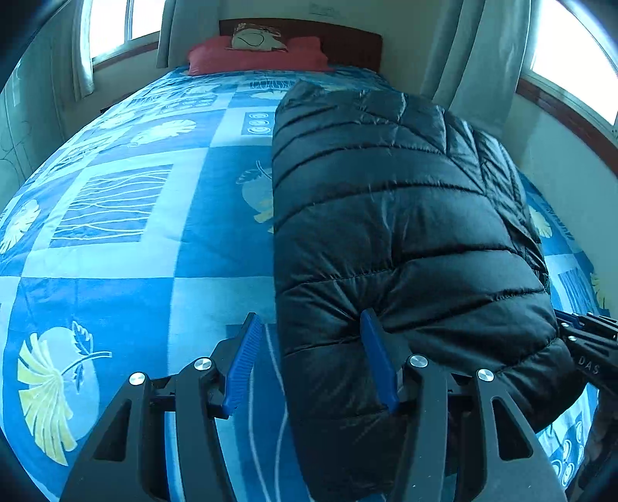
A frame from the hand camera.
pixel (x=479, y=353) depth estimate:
92 millimeters
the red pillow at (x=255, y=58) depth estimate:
894 millimeters
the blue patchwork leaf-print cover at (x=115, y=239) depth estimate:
171 millimeters
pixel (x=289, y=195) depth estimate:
162 millimeters
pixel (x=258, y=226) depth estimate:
213 millimeters
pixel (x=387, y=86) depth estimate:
1027 millimeters
